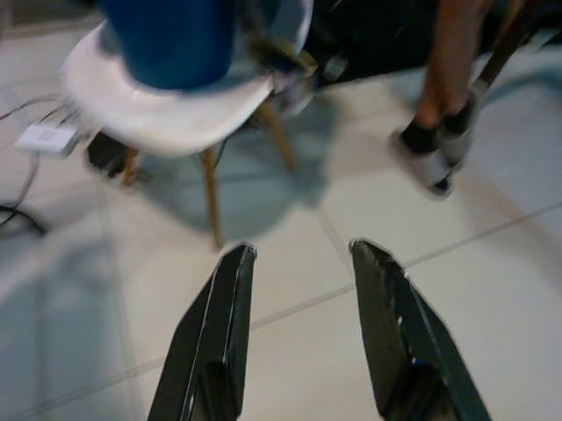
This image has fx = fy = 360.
depth of the surface at <59, 369> (cm): 84
the surface at <212, 47> depth (cm): 77
the surface at <290, 56> depth from viewpoint (cm): 75
the surface at <279, 58>–the surface at <59, 369> distance (cm): 87
